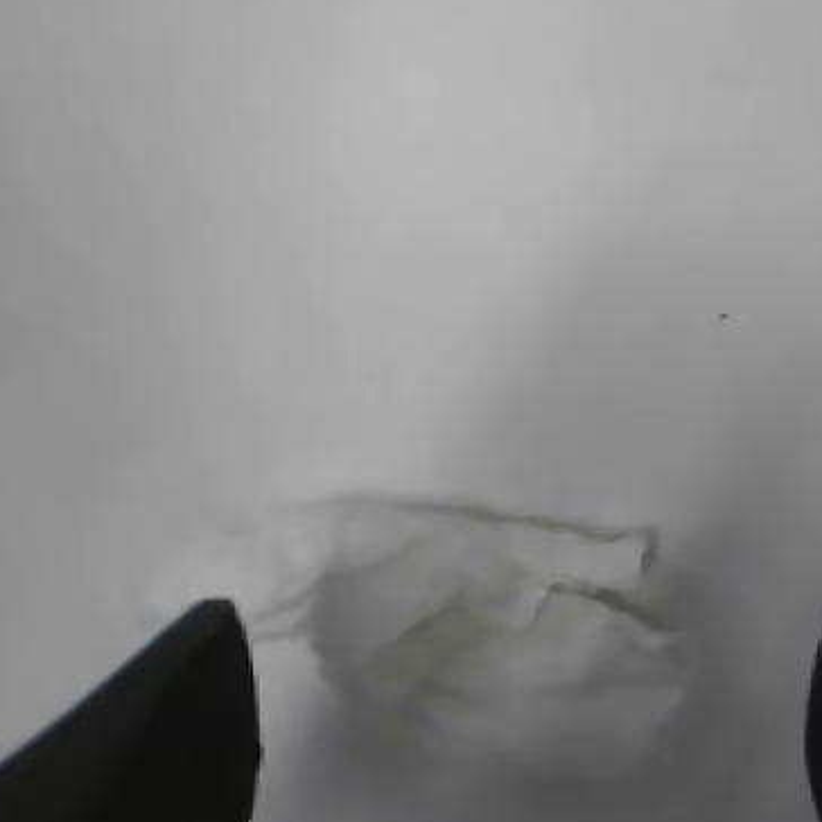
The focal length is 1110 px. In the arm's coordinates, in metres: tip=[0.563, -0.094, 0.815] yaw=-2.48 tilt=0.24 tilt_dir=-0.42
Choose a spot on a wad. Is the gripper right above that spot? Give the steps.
Wad: pixel (475, 640)
Going straight down, the gripper lands at: (555, 599)
Error right in the image ≈ -0.011 m
Error up in the image ≈ -0.006 m
Image right, in the arm's axes = (cos(yaw), sin(yaw)) = (cos(-2.48), sin(-2.48)) = (-0.789, -0.614)
Image up, in the arm's axes = (-sin(yaw), cos(yaw)) = (0.614, -0.789)
Move = error right * image right + error up * image up = -0.011 * (-0.789, -0.614) + (-0.006) * (0.614, -0.789) = (0.005, 0.011) m
Goal = tip + move = (0.563, -0.094) + (0.005, 0.011) = (0.568, -0.083) m
Length of the move = sqrt(0.005^2 + 0.011^2) = 0.012 m
Lined up (within 0.02 m)? 0.012 < 0.02, so yes
